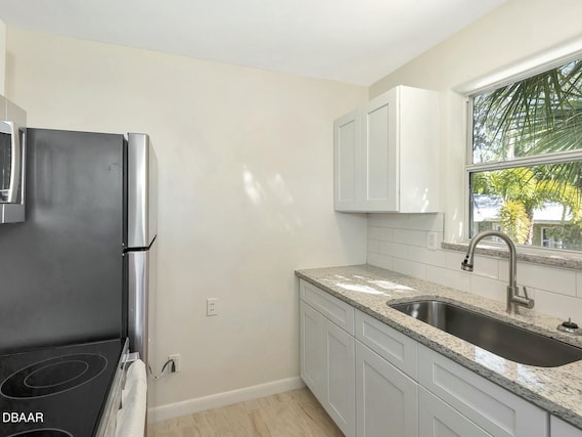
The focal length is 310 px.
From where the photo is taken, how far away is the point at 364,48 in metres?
2.03

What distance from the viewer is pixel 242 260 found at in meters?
2.26

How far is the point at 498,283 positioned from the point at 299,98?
1.79m

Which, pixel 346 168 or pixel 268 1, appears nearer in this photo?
pixel 268 1

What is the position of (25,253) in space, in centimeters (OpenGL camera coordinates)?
(-102, -13, -120)

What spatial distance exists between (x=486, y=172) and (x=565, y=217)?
0.48m

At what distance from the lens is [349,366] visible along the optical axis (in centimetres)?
170

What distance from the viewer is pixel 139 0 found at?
156 centimetres

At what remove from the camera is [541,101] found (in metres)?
1.57

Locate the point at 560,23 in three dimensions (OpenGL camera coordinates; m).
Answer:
(1.18, 0.86, -1.39)

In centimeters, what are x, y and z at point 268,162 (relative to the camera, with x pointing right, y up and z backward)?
(-17, 42, -232)

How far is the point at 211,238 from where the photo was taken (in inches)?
85.6

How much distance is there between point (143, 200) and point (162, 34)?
1152 mm

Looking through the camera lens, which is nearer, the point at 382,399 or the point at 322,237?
the point at 382,399

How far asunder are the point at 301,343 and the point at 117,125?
1.95 meters

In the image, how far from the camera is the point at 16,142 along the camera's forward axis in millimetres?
1066

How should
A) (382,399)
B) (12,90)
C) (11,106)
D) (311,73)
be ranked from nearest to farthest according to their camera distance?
(11,106) < (382,399) < (12,90) < (311,73)

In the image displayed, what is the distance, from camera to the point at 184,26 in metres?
1.78

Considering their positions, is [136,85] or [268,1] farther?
[136,85]

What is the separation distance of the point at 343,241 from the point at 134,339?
169 centimetres

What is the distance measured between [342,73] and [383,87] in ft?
1.16

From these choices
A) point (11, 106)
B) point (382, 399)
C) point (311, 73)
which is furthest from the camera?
point (311, 73)

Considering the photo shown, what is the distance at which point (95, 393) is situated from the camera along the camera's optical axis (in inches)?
35.0
